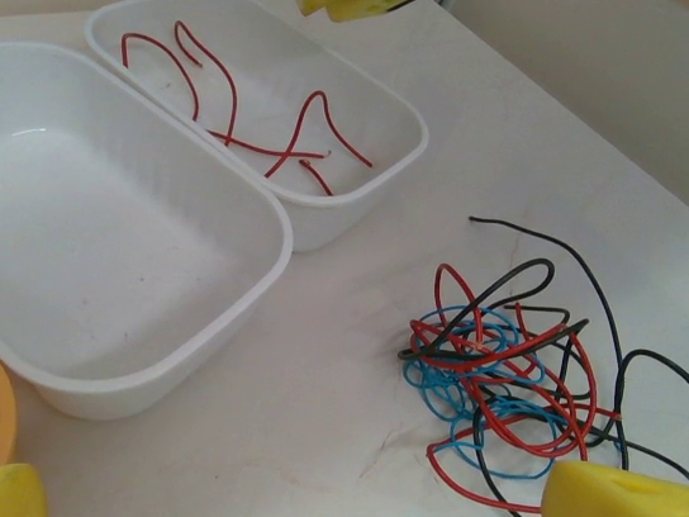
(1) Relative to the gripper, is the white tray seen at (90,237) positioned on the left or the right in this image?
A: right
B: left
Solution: B
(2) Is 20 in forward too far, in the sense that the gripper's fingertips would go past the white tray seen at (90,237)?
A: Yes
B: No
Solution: A
